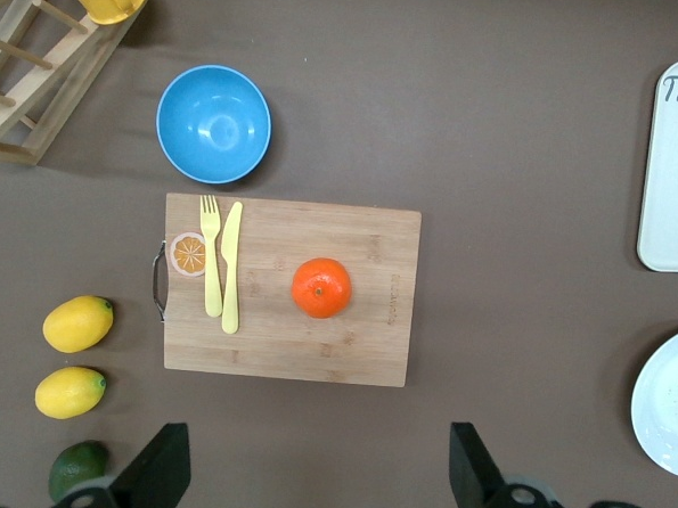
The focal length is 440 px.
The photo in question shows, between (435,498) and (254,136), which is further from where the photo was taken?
(435,498)

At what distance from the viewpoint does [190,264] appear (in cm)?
58.1

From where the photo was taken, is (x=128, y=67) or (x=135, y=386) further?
(x=135, y=386)

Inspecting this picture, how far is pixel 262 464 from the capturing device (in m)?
0.624

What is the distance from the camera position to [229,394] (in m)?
0.615

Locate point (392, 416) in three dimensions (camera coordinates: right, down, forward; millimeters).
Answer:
(75, 228, 610)

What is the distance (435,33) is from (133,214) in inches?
17.93

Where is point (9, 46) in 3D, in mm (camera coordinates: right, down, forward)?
(-328, -207, 452)

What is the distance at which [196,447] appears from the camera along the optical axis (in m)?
0.625

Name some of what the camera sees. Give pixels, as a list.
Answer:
- yellow cup (109, 2)

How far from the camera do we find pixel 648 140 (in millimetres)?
560

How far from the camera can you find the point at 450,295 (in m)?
0.590

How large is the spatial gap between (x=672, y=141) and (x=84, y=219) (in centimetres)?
77.5

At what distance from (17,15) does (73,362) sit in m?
0.439

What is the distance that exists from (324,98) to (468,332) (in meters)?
0.363

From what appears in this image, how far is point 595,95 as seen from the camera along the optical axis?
55.7 centimetres

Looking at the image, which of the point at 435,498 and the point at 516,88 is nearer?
the point at 516,88

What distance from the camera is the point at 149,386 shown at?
0.618 metres
